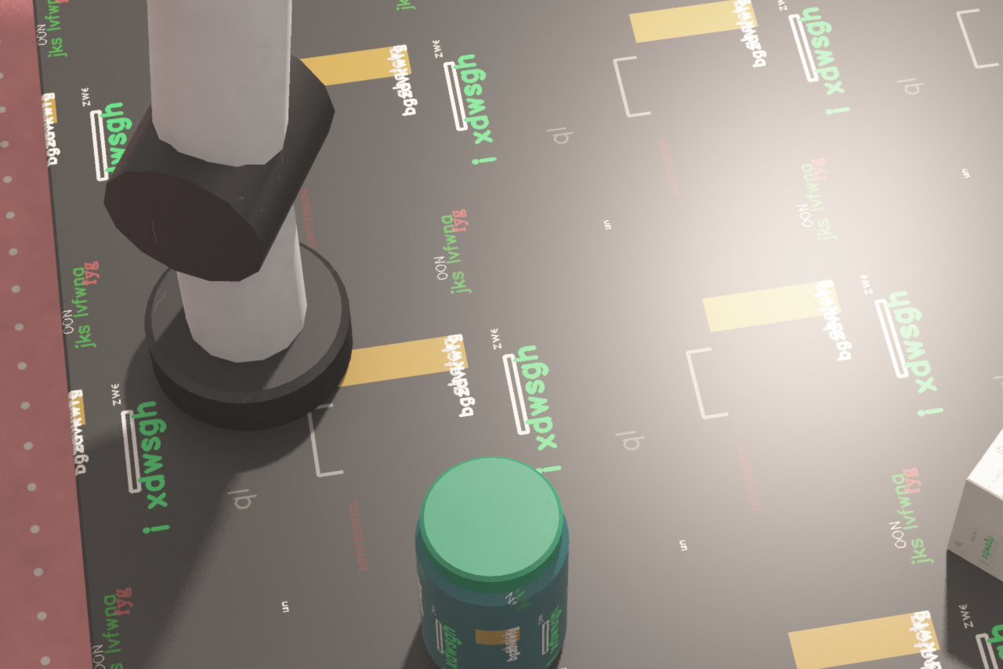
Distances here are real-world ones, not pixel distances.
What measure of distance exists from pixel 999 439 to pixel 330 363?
338 mm

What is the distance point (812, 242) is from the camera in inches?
54.55

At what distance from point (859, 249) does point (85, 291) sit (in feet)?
1.369

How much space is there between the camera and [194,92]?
1.120 m

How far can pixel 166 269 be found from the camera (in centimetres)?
138.0

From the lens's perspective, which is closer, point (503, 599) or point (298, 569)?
point (503, 599)

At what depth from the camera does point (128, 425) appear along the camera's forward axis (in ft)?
4.350

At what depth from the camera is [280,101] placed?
1.151m

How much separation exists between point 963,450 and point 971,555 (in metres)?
0.065

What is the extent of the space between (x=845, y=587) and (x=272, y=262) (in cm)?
32.6

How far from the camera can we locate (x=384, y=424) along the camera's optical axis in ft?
4.346

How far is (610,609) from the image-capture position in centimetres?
126.5

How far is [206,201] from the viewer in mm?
1164

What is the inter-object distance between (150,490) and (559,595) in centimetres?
23.8

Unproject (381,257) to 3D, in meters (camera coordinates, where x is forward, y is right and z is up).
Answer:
(1.383, -0.065, 0.042)

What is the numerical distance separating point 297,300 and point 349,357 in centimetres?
6.0

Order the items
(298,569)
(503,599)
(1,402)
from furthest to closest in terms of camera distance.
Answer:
(1,402), (298,569), (503,599)

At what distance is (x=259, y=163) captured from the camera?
1.174 m

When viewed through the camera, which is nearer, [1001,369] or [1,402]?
[1001,369]

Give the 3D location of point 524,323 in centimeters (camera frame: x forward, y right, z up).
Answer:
(135.9, 1.2, 0.6)

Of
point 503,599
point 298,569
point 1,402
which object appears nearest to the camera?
point 503,599

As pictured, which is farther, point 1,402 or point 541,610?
point 1,402

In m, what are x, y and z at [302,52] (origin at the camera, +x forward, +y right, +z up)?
(1.462, -0.114, 0.161)
